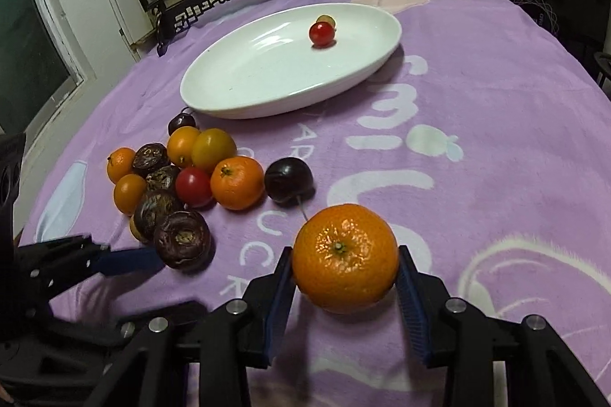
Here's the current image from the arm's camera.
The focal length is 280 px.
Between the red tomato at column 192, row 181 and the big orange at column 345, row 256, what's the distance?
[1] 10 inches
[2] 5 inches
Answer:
[2]
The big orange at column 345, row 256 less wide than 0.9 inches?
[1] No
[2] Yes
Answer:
[1]
